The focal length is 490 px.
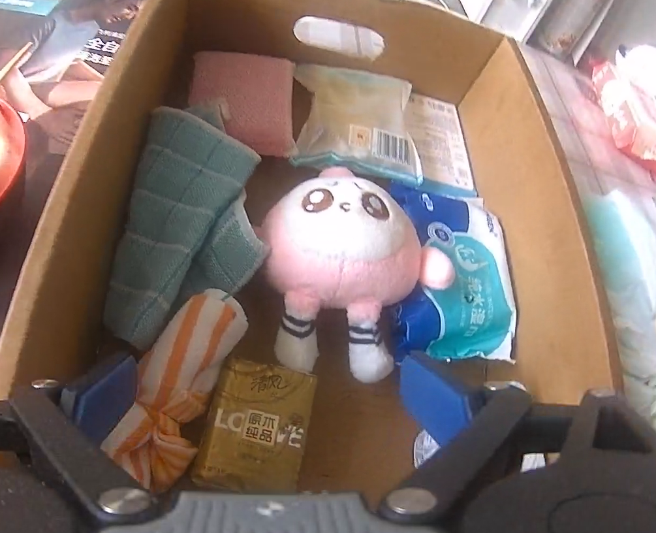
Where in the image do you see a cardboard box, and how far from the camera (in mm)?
(552, 164), 300 mm

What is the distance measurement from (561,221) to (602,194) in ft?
0.929

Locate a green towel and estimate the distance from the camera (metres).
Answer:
(172, 225), 0.260 metres

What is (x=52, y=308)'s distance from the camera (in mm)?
169

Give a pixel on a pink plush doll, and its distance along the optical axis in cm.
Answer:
(348, 244), 25.8 cm

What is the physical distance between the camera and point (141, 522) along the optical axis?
0.055 meters

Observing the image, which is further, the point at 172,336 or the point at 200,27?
the point at 200,27

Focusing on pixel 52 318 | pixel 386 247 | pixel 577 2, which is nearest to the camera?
pixel 52 318

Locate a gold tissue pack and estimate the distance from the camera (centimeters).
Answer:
(257, 426), 24.1 centimeters

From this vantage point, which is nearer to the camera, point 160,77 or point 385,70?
point 160,77

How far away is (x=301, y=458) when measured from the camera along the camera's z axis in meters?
0.255

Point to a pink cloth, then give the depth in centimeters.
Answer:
[241,93], 34.3 centimeters

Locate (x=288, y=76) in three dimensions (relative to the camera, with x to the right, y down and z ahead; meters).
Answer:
(-0.029, -0.151, 0.369)

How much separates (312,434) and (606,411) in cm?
20.2

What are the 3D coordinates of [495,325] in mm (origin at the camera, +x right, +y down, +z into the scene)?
(108, 38, 301)

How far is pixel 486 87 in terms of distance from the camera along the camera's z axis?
1.291 feet

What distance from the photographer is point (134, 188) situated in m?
0.271

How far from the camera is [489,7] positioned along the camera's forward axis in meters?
1.575

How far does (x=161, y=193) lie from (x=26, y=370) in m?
0.147

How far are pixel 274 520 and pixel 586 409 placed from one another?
6.7cm

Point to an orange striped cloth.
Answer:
[172,387]

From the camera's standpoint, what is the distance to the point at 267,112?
0.343 m

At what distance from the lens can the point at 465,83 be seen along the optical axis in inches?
16.39
